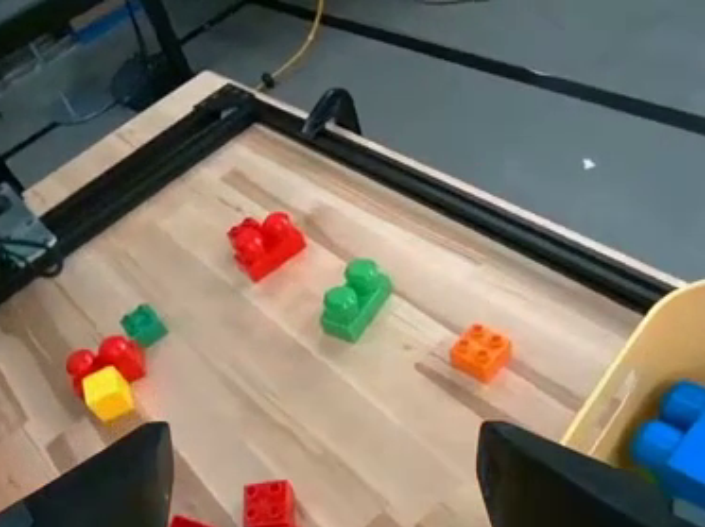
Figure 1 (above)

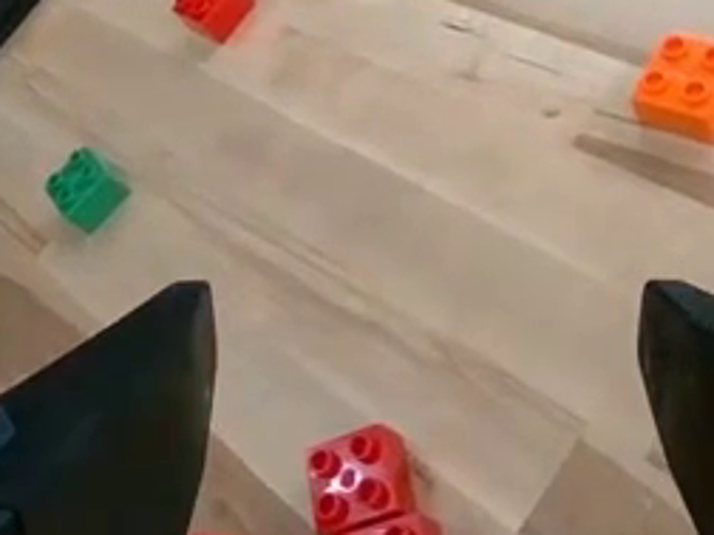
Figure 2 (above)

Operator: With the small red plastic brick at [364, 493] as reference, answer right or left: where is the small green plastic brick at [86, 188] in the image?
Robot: left
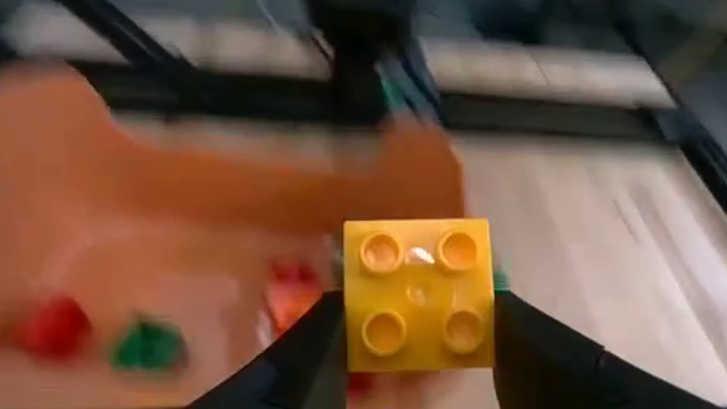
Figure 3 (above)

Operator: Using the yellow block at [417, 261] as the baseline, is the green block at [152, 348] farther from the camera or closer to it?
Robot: farther
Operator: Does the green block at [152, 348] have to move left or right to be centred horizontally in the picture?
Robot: right
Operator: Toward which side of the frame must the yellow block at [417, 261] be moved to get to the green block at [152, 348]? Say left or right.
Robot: left
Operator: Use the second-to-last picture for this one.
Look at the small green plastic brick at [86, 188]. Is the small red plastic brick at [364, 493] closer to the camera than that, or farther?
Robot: closer
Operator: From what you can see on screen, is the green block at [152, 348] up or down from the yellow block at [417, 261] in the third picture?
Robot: down
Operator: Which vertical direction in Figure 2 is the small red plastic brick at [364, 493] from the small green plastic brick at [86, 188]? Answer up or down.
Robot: down
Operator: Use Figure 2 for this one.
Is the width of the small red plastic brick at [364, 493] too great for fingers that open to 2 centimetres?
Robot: yes
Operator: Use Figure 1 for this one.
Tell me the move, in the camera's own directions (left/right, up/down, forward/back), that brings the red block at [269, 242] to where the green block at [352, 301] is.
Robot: 7 centimetres right / 6 centimetres down / 9 centimetres back
